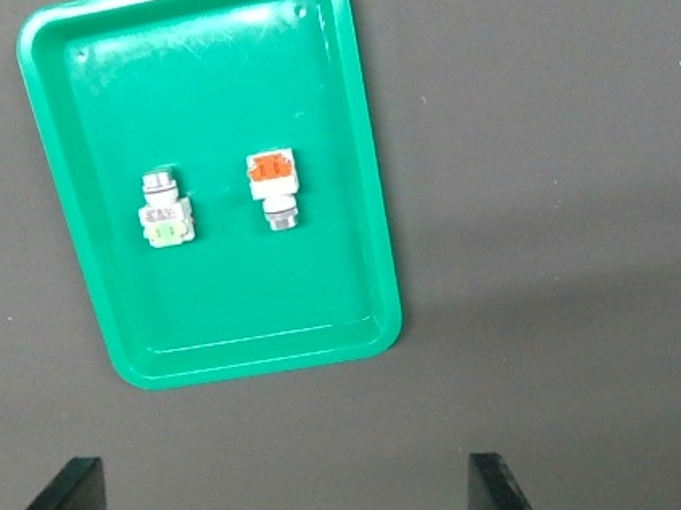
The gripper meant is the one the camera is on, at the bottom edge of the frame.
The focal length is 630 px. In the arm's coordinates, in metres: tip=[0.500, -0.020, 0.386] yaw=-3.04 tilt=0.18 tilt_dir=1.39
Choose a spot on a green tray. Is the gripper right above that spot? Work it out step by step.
Green tray: at (197, 73)
Spot straight below the gripper: (338, 217)
Offset right in the image ≈ -0.115 m
Offset up in the image ≈ 0.122 m
Image right, in the arm's axes = (cos(yaw), sin(yaw)) = (cos(-3.04), sin(-3.04)) = (-0.995, -0.101)
Image up, in the arm's axes = (-sin(yaw), cos(yaw)) = (0.101, -0.995)
Move = offset right × image right + offset up × image up = -0.115 × (-0.995, -0.101) + 0.122 × (0.101, -0.995) = (0.127, -0.110) m
New position = tip + move = (0.500, -0.020) + (0.127, -0.110) = (0.627, -0.130) m
Distance to move = √(0.127² + (-0.110)²) = 0.168 m
Lined up (within 0.02 m)? 0.168 ≥ 0.02, so no
